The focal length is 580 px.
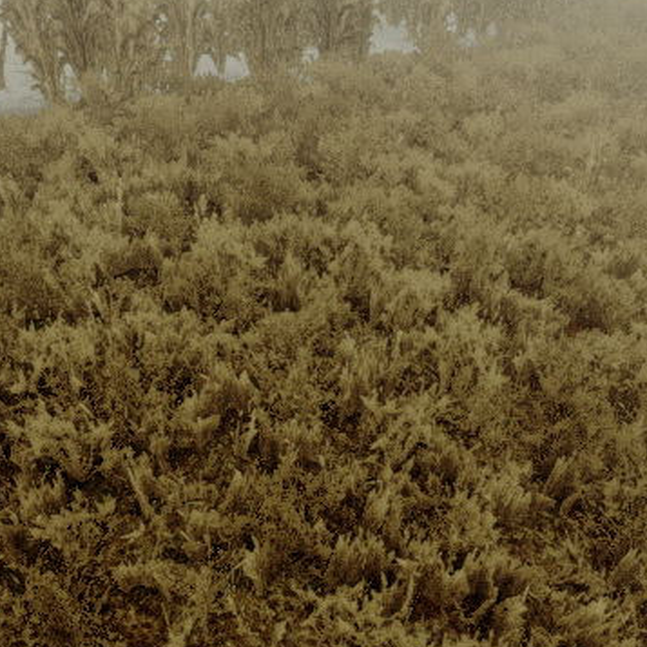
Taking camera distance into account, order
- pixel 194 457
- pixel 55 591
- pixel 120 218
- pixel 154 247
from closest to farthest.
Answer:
pixel 55 591
pixel 194 457
pixel 154 247
pixel 120 218

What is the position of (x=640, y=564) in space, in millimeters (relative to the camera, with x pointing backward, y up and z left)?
(-2940, -1172, -1541)

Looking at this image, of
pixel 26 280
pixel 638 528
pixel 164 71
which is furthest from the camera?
pixel 164 71

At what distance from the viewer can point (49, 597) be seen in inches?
96.3

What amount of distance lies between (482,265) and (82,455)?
333cm

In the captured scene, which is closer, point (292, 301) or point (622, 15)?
point (292, 301)

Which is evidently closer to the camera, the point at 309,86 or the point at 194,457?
the point at 194,457

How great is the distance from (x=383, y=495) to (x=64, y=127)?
4.94 m

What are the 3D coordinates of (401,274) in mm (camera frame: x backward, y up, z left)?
(-4349, 373, -571)

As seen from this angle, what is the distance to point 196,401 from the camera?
11.6 ft

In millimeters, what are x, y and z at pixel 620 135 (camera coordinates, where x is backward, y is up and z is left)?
(-7123, 2295, -3579)

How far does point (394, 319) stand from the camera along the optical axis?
4.45m

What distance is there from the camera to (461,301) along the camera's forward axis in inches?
193

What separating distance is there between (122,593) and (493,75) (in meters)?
8.46

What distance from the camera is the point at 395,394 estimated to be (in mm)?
4057

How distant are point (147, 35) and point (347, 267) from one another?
6085 mm

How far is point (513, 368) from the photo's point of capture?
4.23m

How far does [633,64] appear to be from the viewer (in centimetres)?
973

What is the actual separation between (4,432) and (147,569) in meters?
1.26

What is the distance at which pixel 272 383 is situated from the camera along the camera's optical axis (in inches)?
150

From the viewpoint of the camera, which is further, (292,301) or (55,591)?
(292,301)

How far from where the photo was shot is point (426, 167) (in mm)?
6131

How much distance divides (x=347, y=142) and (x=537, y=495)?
4.00 m
